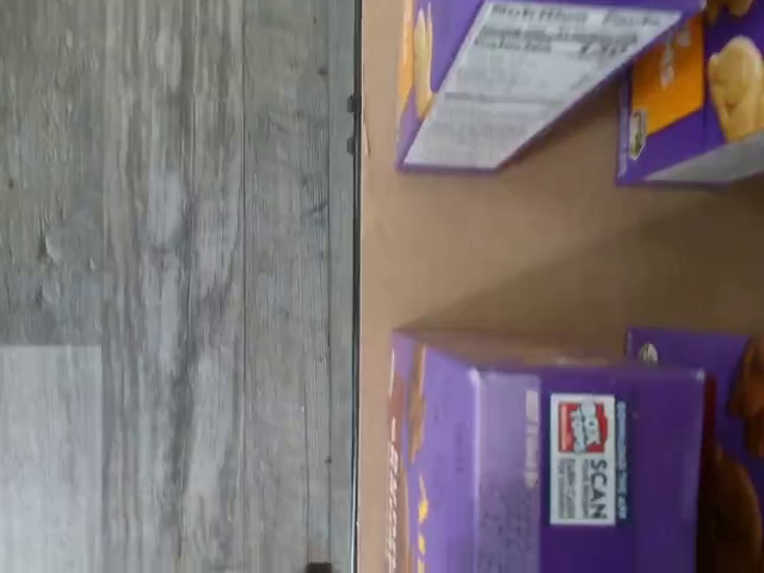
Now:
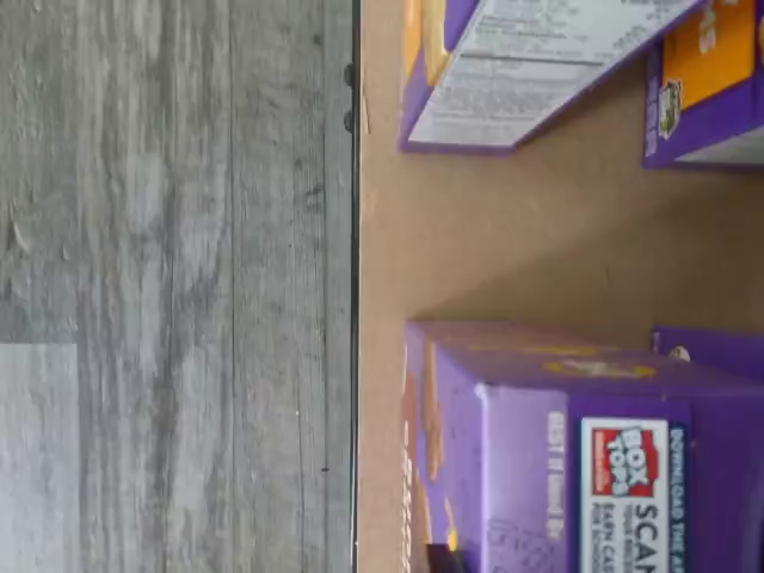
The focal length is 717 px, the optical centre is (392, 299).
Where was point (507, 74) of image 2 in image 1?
[485, 110]
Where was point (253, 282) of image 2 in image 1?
[263, 289]
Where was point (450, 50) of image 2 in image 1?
[435, 91]
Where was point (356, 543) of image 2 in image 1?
[357, 524]
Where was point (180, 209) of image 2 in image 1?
[197, 223]
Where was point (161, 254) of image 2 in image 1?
[179, 264]
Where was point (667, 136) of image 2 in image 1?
[635, 158]
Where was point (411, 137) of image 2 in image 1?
[406, 159]
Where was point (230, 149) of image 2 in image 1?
[243, 169]
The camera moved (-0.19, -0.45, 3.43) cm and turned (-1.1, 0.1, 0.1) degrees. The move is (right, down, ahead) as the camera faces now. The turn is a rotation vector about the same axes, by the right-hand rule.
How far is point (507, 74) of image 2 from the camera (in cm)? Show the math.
In image 1: (485, 110)
Lens distortion: small
Without the rotation = (485, 110) rotated by (1.1, -0.1, -0.1) degrees = (484, 95)
Parallax in x = 484 - 507 = -23 px
Pixels from centre = 484 - 392 = 92 px
Depth = (focal length · move right - pixels from centre · move ahead) / parallax = (717 · (-0.19) - 92 · 3.43) / (-23) = (-136.23 - 315.56) / (-23) = -451.79 / (-23) = 19.6 cm
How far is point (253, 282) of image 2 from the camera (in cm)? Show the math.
In image 1: (263, 289)
Lens distortion: small
Without the rotation = (263, 289) rotated by (1.1, -0.1, -0.1) degrees = (262, 275)
Parallax in x = 262 - 253 = 9 px, too small to triangulate
Depth by eye ≈ 37.0 cm
